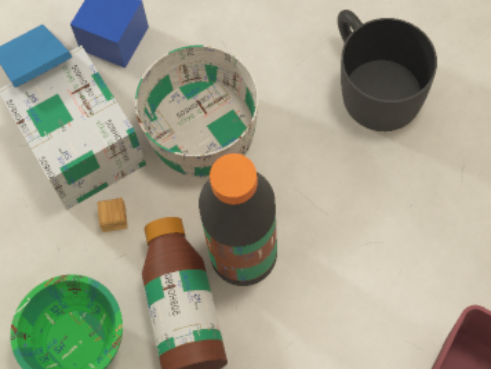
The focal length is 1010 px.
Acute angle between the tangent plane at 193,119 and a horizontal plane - 0 degrees
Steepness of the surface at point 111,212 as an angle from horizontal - 0 degrees
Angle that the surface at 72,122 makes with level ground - 0 degrees
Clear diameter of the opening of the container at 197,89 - 0.094 meters
